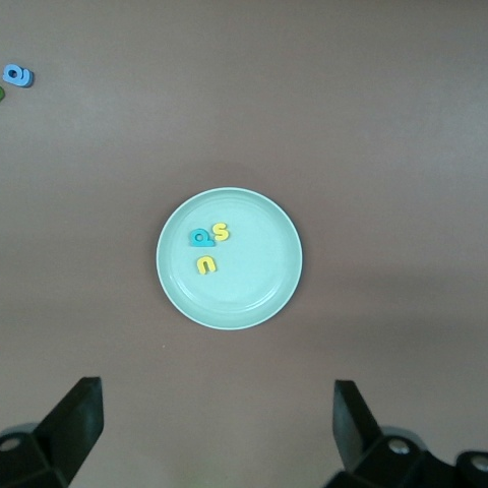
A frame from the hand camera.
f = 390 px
[request] In 3D, how far are the fingertips from the green plate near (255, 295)?
[reply] It's 40.3 cm.
